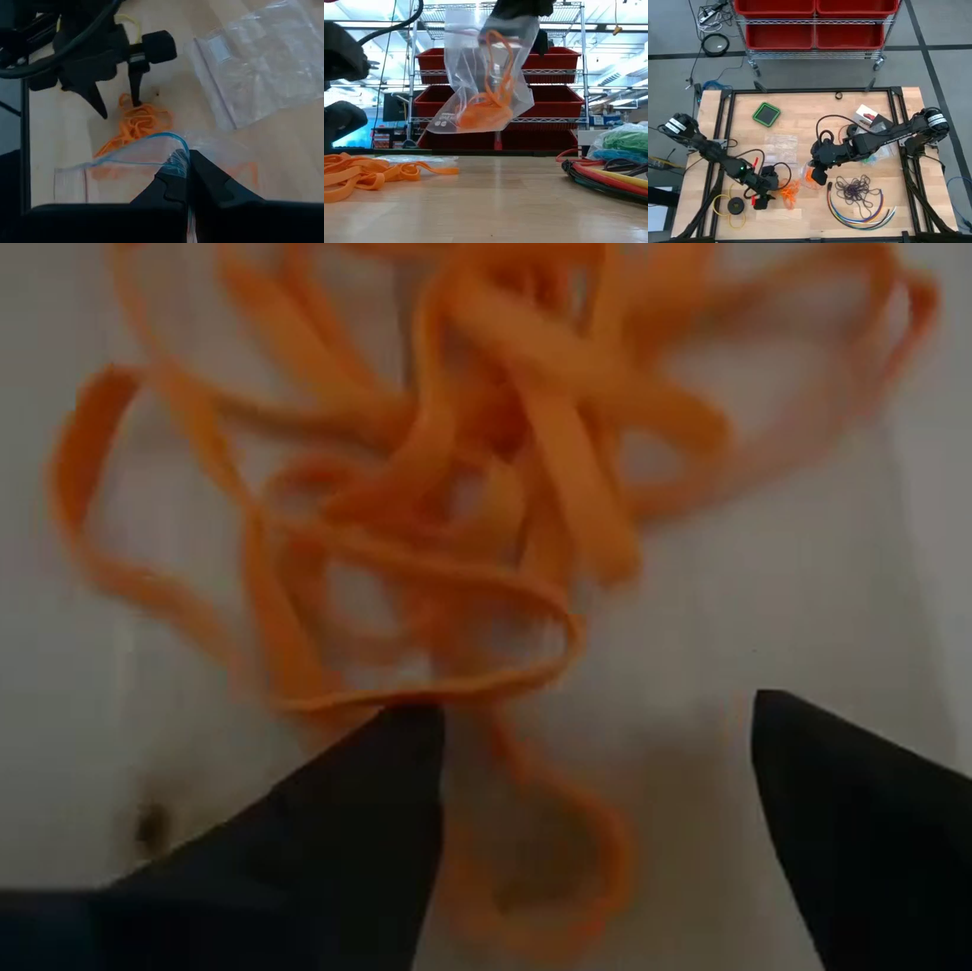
Point (543, 617) is at a depth of 0.101 metres.
Point (301, 752) has a depth from the camera of 0.095 metres.
Point (419, 273) is at a depth of 0.106 metres.
Seen from the camera, point (247, 657) lies at a depth of 0.095 metres.
